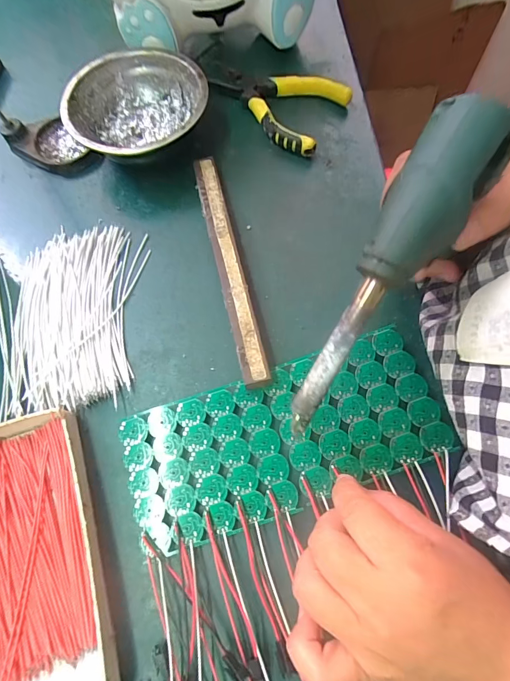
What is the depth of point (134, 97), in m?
0.294
